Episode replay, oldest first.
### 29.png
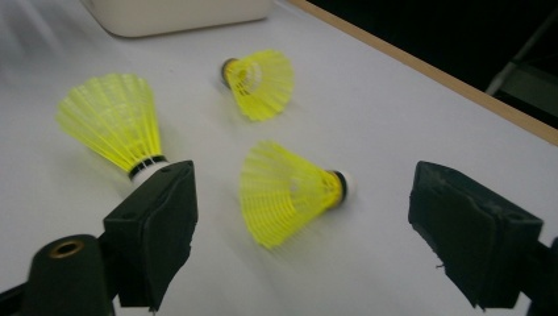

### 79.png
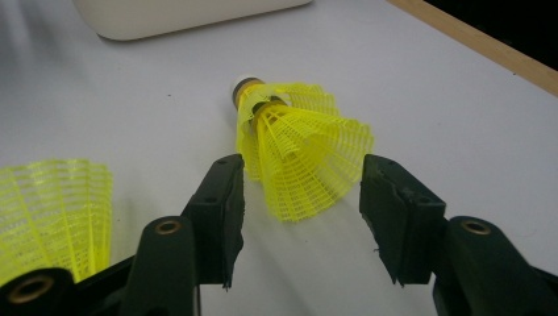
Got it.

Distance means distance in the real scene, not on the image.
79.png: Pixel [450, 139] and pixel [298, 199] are 13.3cm apart.
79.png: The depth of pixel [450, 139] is 21.5cm.
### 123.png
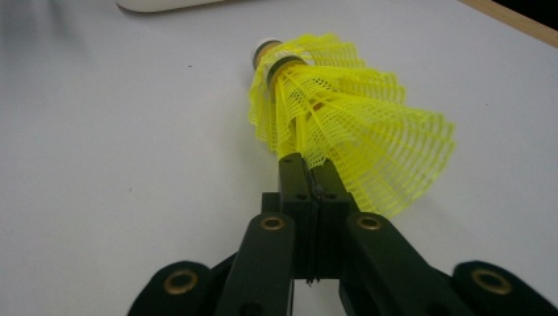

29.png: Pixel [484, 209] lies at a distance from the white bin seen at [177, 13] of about 37.5cm.
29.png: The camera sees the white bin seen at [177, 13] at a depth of 34.3cm.
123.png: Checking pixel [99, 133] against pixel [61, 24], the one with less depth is pixel [99, 133].
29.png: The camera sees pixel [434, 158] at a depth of 27.9cm.
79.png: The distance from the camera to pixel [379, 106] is 23.1cm.
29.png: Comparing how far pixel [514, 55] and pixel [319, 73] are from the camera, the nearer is pixel [319, 73].
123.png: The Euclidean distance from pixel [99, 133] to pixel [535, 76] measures 31.8cm.
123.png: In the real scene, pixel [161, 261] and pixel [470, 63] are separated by 26.4cm, point to point.
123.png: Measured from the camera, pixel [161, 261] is 12.0cm away.
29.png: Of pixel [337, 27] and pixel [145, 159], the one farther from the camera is pixel [337, 27].
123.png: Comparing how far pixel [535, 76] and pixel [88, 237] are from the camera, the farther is pixel [535, 76].
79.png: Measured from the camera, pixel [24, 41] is 23.9cm away.
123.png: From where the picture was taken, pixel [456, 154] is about 16.9cm away.
